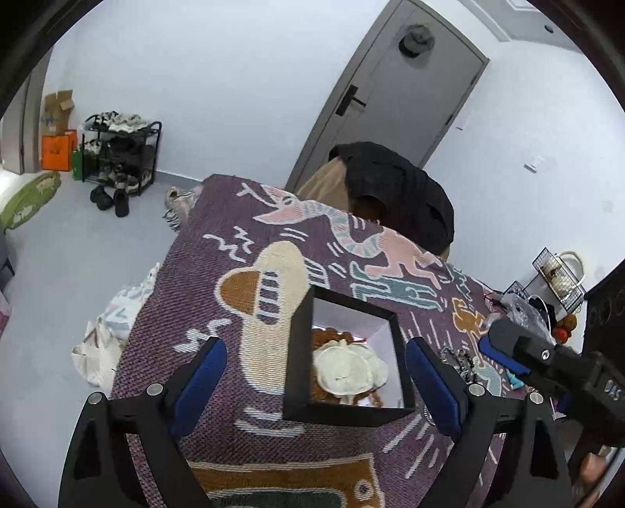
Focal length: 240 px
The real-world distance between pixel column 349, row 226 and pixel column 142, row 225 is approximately 1292 millimetres.
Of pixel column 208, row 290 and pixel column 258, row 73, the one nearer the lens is pixel column 208, row 290.
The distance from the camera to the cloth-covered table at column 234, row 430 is 152 millimetres.
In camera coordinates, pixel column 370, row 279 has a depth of 388 millimetres.
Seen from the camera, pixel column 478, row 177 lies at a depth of 1105 millimetres.
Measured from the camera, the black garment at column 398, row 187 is 648 millimetres away.
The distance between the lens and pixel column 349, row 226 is 465 millimetres.
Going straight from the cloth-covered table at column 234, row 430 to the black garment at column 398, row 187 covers 693 millimetres.
